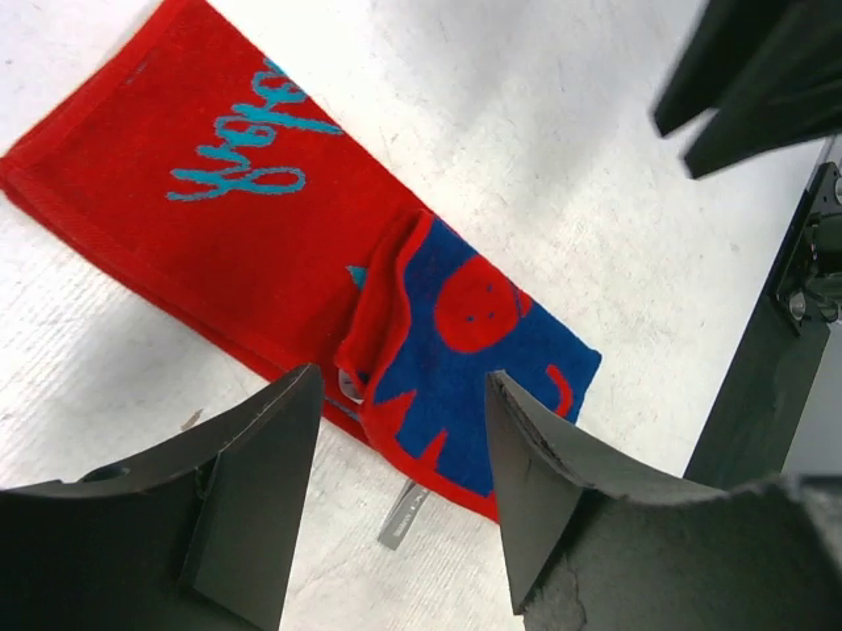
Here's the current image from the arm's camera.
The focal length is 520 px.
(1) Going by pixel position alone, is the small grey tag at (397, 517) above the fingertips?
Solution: no
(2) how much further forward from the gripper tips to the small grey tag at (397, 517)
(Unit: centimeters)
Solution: 1.8
